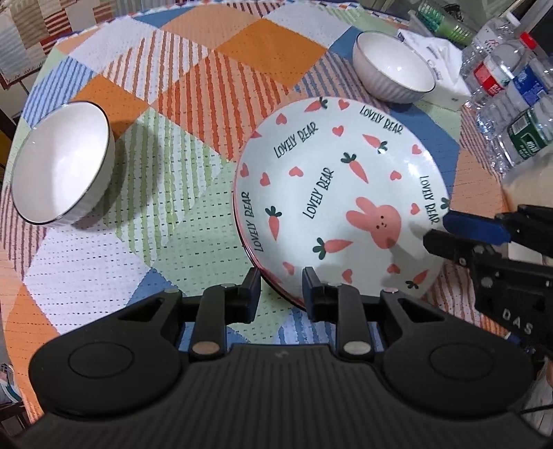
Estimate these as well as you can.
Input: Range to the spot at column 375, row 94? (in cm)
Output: 29.0cm.
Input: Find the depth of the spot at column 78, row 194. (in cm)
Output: Its depth is about 19.6cm.
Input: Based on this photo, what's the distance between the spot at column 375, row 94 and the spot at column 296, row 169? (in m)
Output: Straight line: 0.175m.
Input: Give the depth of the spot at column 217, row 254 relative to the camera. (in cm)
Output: Maybe 21.2cm.
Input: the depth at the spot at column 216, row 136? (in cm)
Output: It's about 24.6cm away.
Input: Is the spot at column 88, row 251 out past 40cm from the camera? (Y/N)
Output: N
